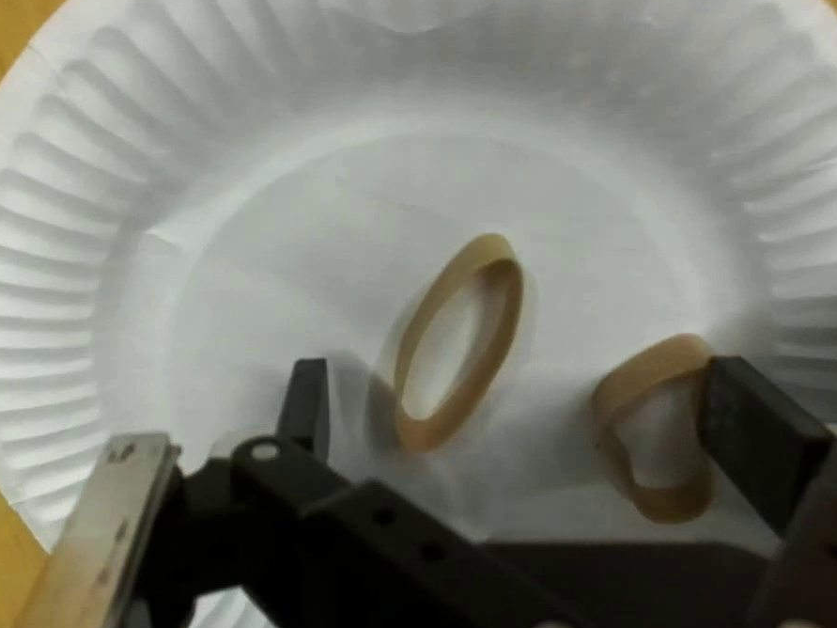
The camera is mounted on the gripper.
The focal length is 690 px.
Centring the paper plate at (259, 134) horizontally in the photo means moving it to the right.
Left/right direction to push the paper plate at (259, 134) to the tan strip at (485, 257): right.
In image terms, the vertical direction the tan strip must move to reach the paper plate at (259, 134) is up.
